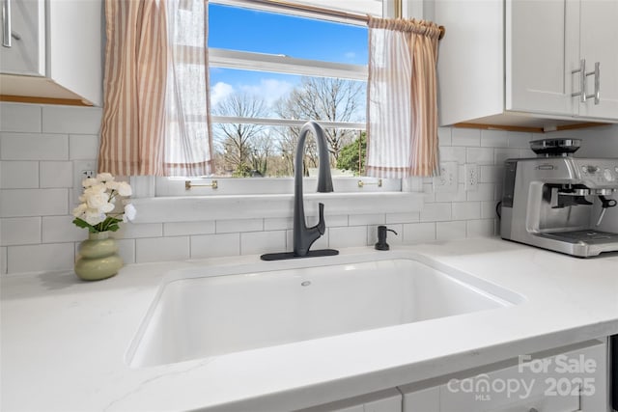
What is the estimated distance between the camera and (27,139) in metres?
0.91

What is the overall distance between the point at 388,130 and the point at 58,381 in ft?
4.09

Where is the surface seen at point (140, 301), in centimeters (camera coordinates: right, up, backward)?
(-40, -23, -71)

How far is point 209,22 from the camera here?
1.17m

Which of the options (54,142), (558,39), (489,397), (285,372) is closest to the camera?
(285,372)

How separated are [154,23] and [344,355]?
3.76 feet

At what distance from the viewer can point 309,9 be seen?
1.20 metres

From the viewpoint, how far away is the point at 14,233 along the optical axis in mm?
914

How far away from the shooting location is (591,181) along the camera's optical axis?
109 centimetres

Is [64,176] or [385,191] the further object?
[385,191]

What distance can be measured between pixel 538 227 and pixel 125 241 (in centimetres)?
159

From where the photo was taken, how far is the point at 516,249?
3.99 ft

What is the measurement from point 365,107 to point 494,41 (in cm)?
54

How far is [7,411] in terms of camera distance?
0.36 metres

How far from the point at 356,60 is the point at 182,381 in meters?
1.39

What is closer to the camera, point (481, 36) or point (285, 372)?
point (285, 372)

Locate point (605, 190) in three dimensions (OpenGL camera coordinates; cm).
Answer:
(108, 6, -109)

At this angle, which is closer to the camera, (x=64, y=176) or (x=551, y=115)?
(x=64, y=176)

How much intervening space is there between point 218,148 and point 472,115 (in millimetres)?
1053

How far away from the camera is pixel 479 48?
1189mm

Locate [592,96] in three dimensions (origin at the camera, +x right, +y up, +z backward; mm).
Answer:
(1107, 430, -1167)

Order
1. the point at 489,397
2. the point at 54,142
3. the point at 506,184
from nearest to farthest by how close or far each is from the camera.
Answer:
1. the point at 489,397
2. the point at 54,142
3. the point at 506,184

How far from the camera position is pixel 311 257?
1079 millimetres
